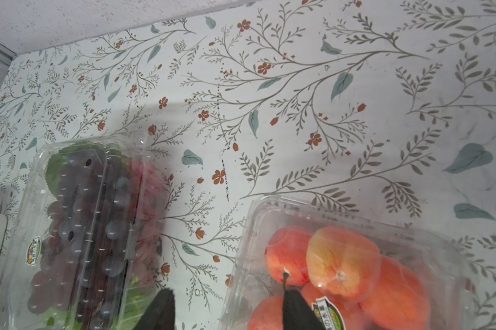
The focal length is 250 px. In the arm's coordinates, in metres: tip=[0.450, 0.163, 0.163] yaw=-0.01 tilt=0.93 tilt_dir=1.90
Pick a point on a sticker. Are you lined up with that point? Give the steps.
Sticker: pixel (325, 309)
Going straight down, the gripper lands at: (299, 289)
Error right in the picture ~ 0.026 m
Error up in the picture ~ -0.009 m
Picture right, in the arm's axes = (cos(yaw), sin(yaw)) = (cos(-0.01), sin(-0.01)) = (1.000, -0.010)
Picture up, in the arm's axes = (-sin(yaw), cos(yaw)) = (0.010, 1.000)
Move = error right * picture right + error up * picture up = 0.026 * (1.000, -0.010) + (-0.009) * (0.010, 1.000) = (0.026, -0.009) m
Target = tip + move = (0.450, 0.163) + (0.026, -0.009) = (0.476, 0.154) m
Distance to move = sqrt(0.026**2 + (-0.009)**2) = 0.028 m
Lined up (within 0.02 m)? 0.028 >= 0.02, so no
